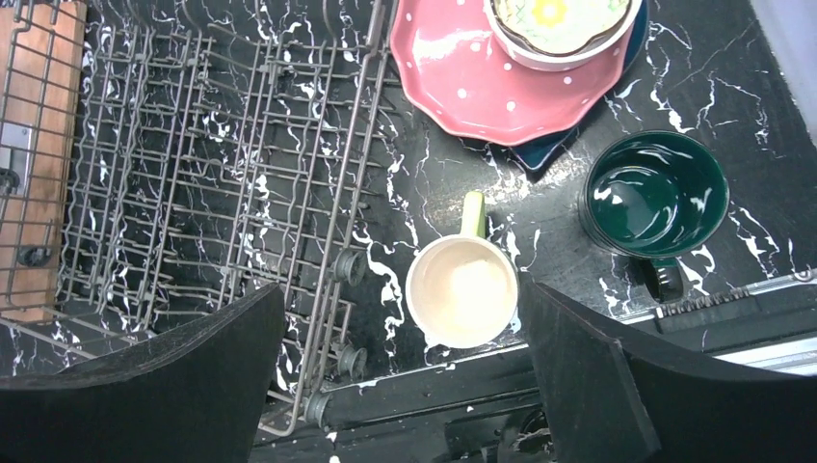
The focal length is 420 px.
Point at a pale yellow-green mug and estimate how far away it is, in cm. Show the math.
Location: (461, 280)
Endpoints: (407, 297), (505, 256)
Span in the image = √((505 − 407)² + (297 − 256)²) = 106 px
Real span ≈ 7.8 cm
Distance from the camera = focal length × real span / span in the image = 420 × 7.8 / 106 = 30.9 cm
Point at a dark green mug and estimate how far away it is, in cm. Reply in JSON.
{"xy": [653, 195], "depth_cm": 35.3}
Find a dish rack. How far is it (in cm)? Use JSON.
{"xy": [220, 169], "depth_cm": 49.0}
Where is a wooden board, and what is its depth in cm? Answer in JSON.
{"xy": [35, 209], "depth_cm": 54.0}
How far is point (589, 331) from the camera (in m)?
0.10
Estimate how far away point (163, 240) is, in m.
0.50
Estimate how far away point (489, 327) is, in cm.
29.6
